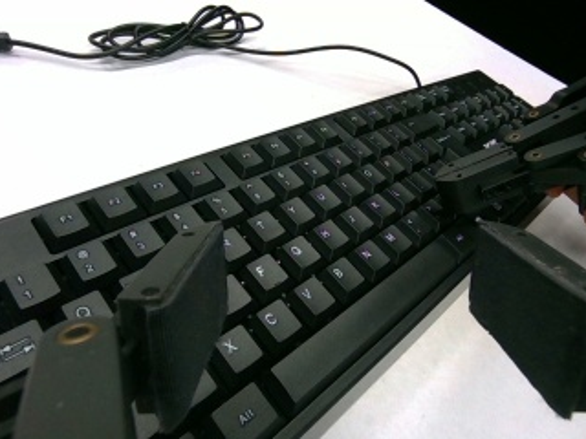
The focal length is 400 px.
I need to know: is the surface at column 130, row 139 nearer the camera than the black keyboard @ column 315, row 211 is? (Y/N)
N.

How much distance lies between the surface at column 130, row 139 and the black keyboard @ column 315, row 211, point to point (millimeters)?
113 mm.

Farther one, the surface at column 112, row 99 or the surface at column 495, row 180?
The surface at column 112, row 99.

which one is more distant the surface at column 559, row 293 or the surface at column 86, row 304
The surface at column 86, row 304.

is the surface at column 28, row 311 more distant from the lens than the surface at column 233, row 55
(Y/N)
N.

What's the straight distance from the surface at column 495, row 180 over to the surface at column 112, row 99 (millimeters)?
224 mm.

